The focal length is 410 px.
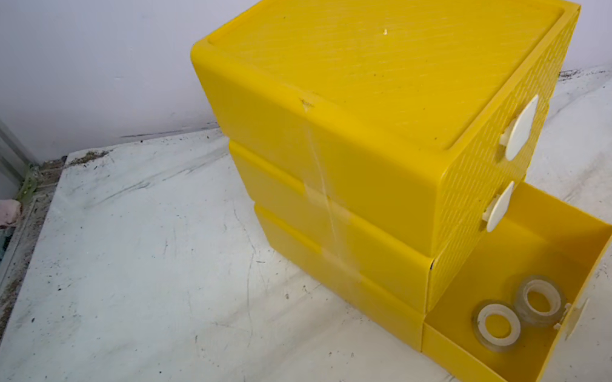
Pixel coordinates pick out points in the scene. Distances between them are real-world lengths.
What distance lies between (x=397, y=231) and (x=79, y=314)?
0.38 meters

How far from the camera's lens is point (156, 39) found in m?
0.57

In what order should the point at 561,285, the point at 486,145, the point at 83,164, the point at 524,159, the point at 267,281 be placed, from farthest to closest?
the point at 83,164 → the point at 267,281 → the point at 561,285 → the point at 524,159 → the point at 486,145

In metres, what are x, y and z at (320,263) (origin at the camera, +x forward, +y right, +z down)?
(0.388, 0.015, 0.065)

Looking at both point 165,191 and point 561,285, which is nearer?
point 561,285

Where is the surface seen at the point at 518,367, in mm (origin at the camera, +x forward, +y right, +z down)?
(327, 192, 148)

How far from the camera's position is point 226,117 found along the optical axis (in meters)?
0.33

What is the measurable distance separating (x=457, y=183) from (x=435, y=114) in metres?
0.04

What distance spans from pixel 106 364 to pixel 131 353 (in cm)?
2.4

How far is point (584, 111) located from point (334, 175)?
455mm

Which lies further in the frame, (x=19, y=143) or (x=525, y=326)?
(x=19, y=143)

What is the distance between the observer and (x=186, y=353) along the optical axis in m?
0.41

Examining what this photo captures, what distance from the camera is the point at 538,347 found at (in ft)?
1.09

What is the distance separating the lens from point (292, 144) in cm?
28.3

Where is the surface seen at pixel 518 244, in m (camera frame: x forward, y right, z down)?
(0.406, 0.229, 0.053)

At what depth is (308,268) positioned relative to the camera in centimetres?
42.7

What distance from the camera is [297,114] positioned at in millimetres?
258

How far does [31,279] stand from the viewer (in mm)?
513

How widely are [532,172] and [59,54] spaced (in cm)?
59.1

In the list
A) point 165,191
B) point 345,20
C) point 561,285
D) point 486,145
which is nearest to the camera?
point 486,145

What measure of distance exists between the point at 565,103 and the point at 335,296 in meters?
0.42

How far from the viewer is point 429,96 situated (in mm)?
242

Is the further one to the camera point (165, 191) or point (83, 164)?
point (83, 164)
